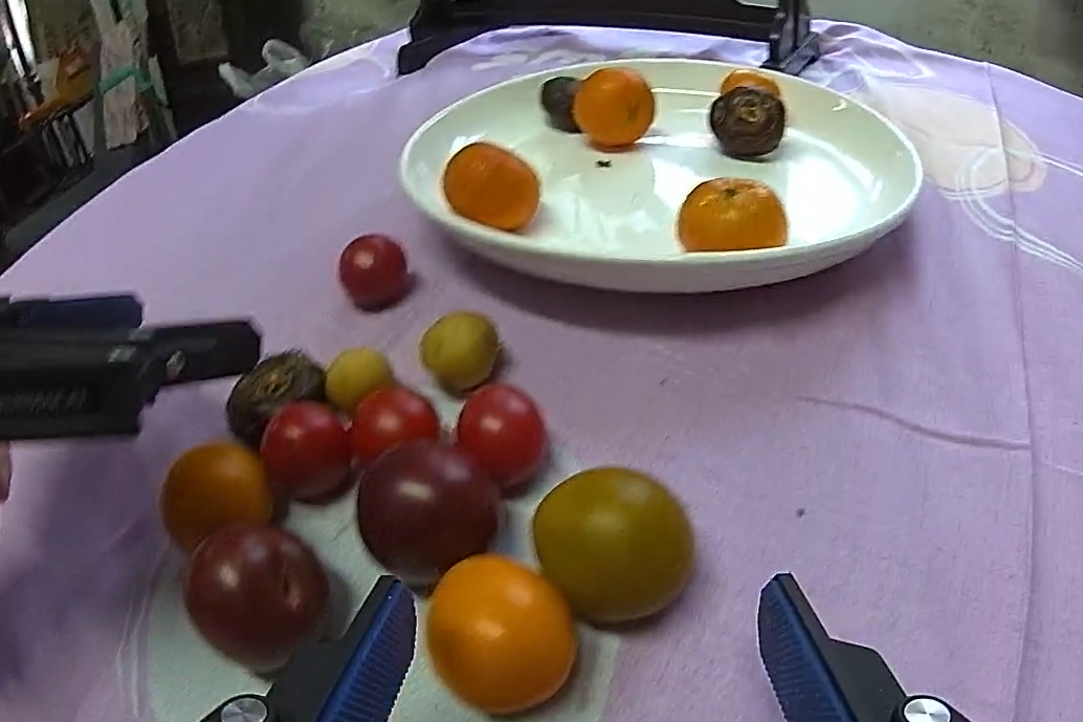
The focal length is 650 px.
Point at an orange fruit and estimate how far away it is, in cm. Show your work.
Location: (501, 632)
Opposite edges: (430, 602), (570, 672)
Apparent span = sqrt((570 - 430)^2 + (672 - 602)^2) = 157 px
Real span ≈ 3.5 cm
Depth = focal length * real span / apparent span = 650 * 3.5 / 157 = 14.5 cm
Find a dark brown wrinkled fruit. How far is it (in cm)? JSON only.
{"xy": [745, 116], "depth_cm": 30.8}
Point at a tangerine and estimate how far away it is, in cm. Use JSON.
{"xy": [722, 216], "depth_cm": 22.4}
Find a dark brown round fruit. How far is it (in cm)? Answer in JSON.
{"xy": [431, 509], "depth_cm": 15.5}
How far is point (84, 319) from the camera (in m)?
0.19
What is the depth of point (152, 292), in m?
0.30
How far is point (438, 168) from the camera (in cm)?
30.5
